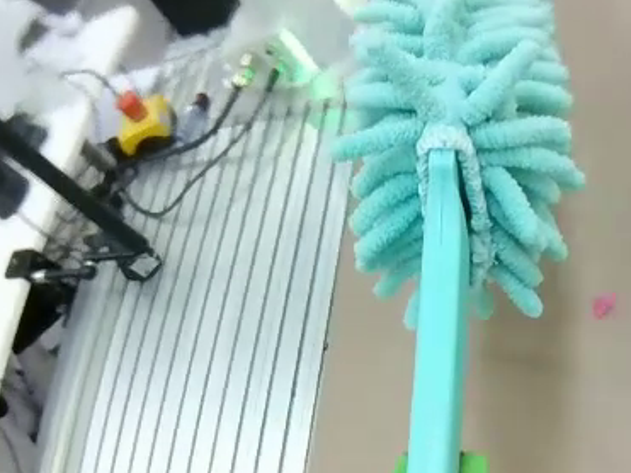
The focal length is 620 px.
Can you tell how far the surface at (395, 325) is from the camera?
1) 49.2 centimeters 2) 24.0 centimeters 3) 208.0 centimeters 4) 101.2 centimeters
1) 49.2 centimeters
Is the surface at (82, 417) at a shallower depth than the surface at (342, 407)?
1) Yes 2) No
2) No
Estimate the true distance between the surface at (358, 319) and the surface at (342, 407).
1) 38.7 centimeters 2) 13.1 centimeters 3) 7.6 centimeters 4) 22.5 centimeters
3) 7.6 centimeters
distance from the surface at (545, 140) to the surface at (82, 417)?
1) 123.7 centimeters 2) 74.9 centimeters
2) 74.9 centimeters
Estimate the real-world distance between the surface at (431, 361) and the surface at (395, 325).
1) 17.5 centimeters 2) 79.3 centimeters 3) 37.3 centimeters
3) 37.3 centimeters
